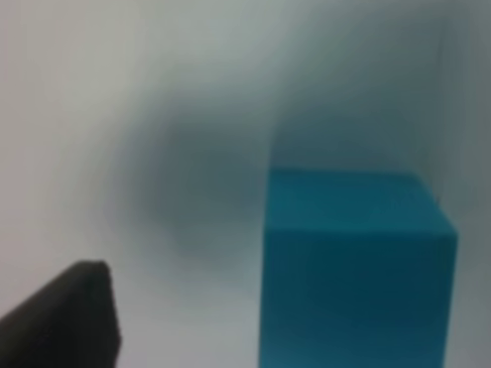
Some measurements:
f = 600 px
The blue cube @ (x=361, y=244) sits 1.2 centimetres from the gripper's fingertips.
